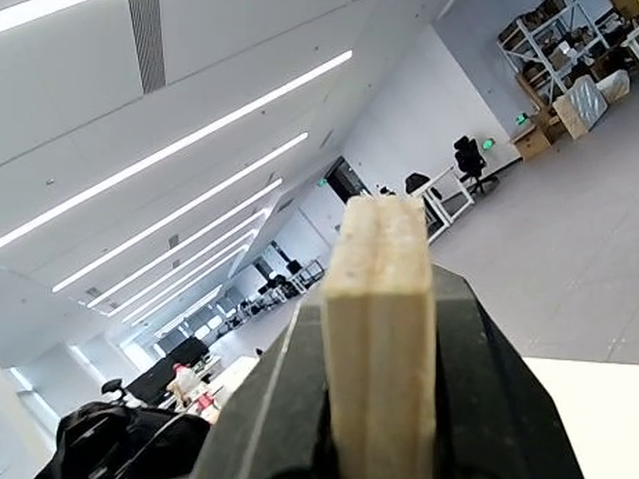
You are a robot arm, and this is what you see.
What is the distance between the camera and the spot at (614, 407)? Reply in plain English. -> The spot at (614, 407) is at a depth of 43.0 cm.
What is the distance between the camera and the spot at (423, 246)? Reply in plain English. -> The spot at (423, 246) is at a depth of 6.4 cm.
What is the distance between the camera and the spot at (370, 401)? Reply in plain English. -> The spot at (370, 401) is at a depth of 5.7 cm.
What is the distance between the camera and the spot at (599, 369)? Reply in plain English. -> The spot at (599, 369) is at a depth of 49.5 cm.
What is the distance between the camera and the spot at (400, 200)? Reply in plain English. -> The spot at (400, 200) is at a depth of 8.1 cm.
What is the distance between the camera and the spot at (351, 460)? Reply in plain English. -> The spot at (351, 460) is at a depth of 6.0 cm.
